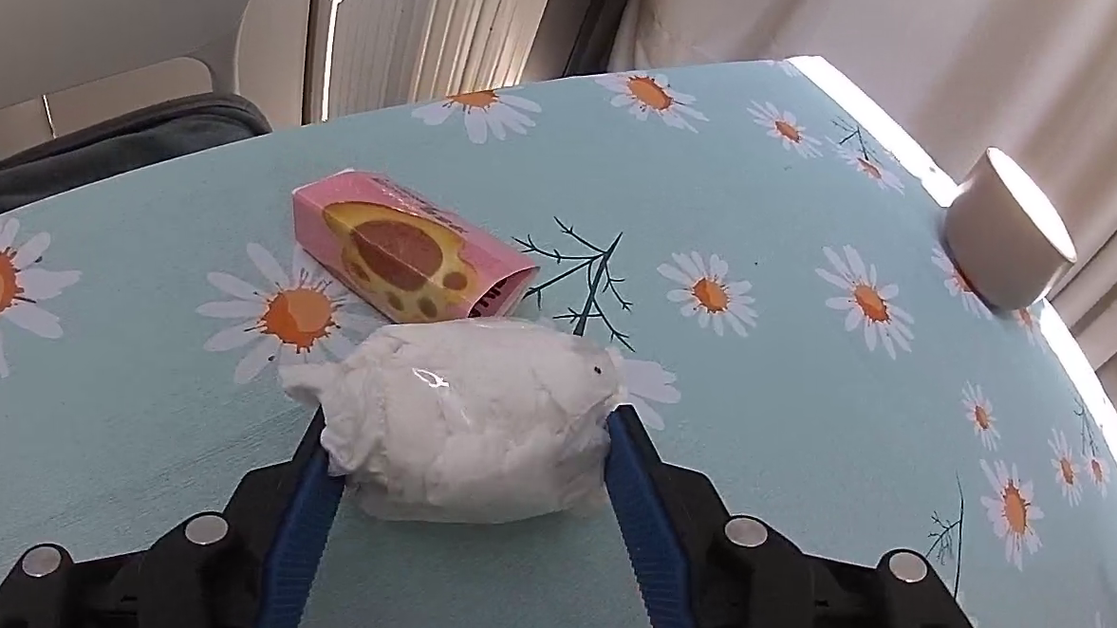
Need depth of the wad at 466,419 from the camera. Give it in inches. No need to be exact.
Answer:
4 in.
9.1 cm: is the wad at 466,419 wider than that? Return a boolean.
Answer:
false
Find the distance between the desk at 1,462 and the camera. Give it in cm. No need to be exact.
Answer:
The camera is 10 cm from the desk at 1,462.
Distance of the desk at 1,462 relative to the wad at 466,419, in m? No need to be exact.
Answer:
approx 0.12 m
